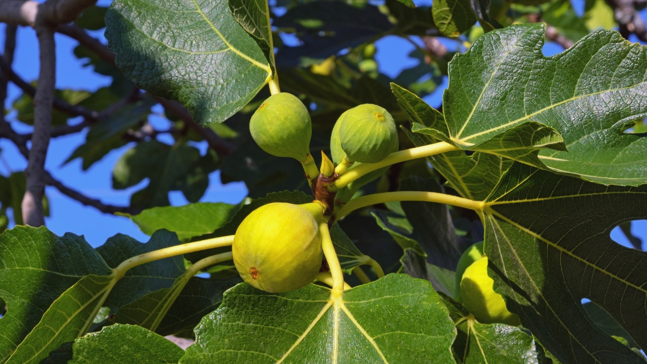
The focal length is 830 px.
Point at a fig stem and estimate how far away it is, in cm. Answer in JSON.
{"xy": [409, 197], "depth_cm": 48.5}
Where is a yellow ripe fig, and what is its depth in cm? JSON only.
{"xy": [280, 246], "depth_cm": 40.8}
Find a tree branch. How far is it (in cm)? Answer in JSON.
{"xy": [41, 128], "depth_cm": 70.5}
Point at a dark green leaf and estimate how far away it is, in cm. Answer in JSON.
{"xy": [328, 333], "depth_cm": 44.5}
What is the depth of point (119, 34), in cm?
55.1
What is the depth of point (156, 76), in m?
0.543
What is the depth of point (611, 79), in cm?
45.9
